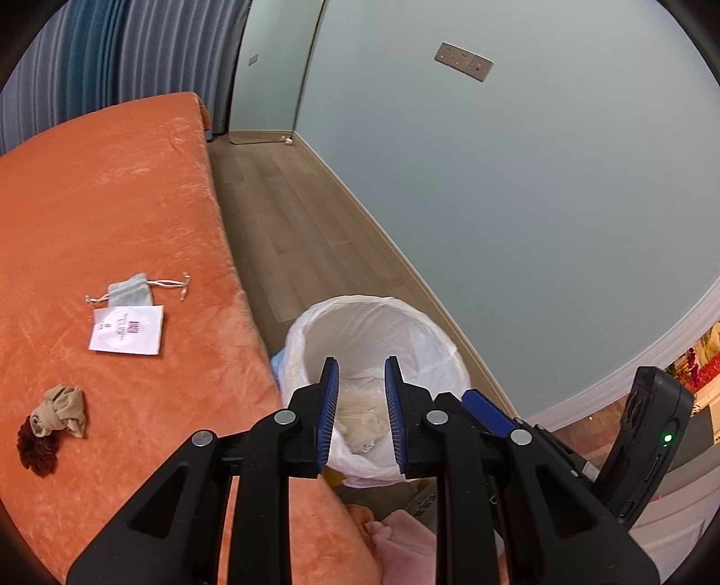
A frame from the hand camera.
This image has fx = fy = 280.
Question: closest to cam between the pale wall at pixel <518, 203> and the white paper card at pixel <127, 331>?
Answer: white paper card

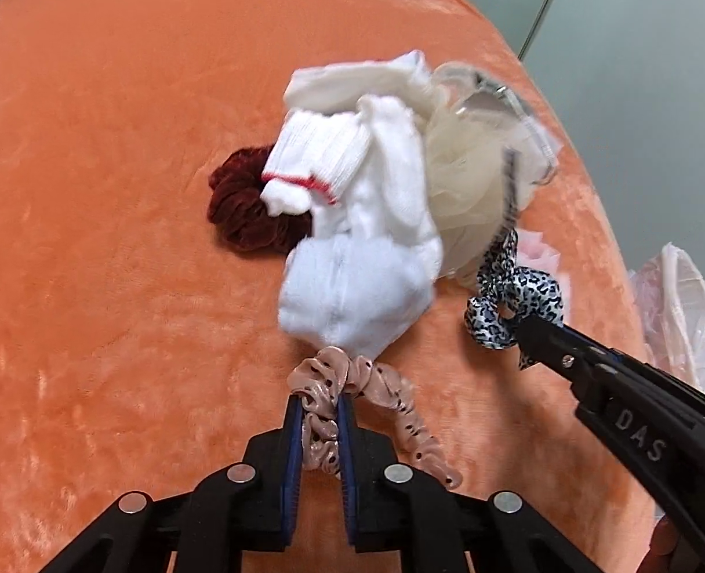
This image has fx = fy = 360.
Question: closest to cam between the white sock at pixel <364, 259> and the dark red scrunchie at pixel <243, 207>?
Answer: white sock

